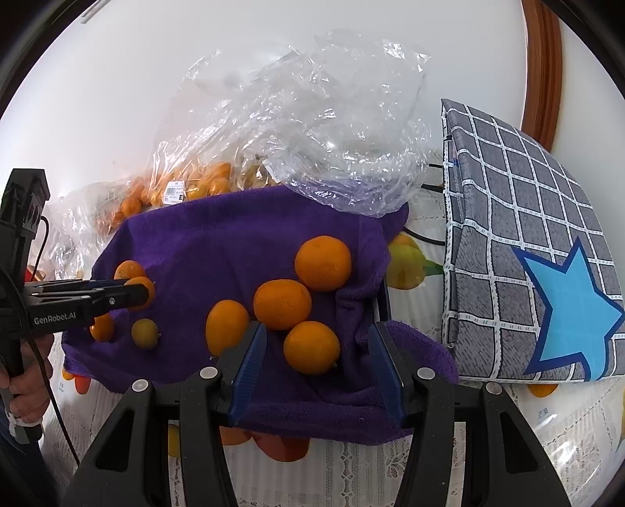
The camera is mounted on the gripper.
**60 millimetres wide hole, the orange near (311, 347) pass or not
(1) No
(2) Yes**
2

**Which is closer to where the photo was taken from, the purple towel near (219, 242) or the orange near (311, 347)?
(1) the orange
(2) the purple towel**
1

